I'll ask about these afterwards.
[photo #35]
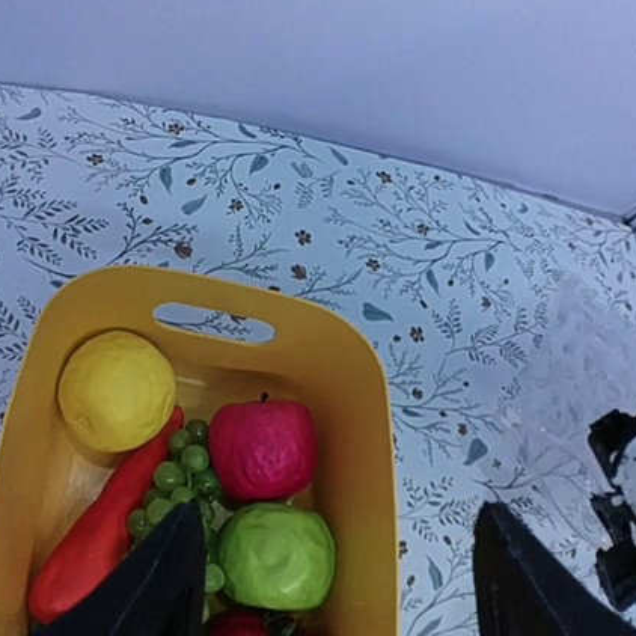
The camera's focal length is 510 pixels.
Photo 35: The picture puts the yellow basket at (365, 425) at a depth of 30.9cm.
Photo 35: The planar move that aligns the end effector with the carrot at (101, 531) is 14.4cm to the left and 16.9cm down.
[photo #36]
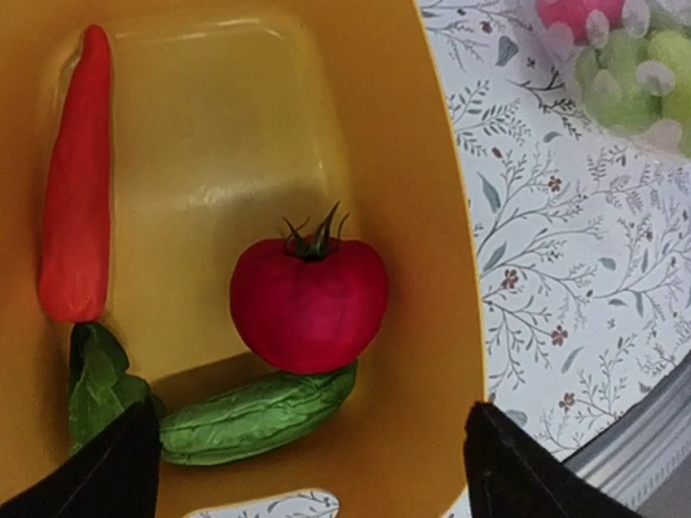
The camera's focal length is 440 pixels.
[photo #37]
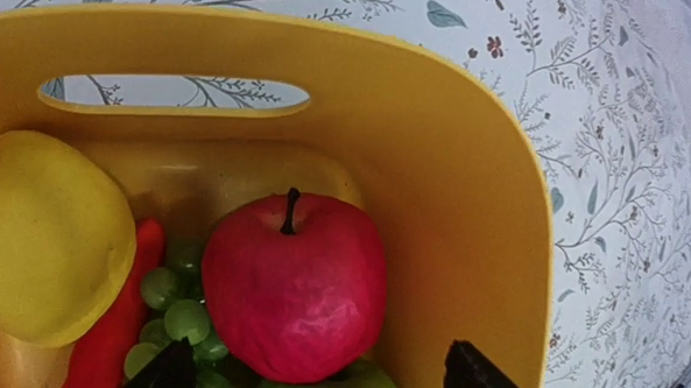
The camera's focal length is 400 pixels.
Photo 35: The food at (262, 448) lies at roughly 30.0cm from the camera.
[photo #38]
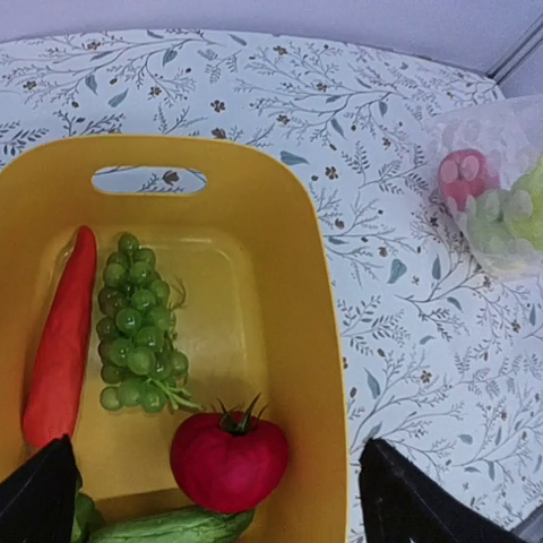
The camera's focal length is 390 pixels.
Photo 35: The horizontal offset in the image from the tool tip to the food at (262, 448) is 4.7cm to the left.
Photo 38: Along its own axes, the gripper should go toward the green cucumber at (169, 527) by 3.4cm to the left and 17.7cm down.
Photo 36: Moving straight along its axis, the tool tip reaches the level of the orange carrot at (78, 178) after 13.4cm.
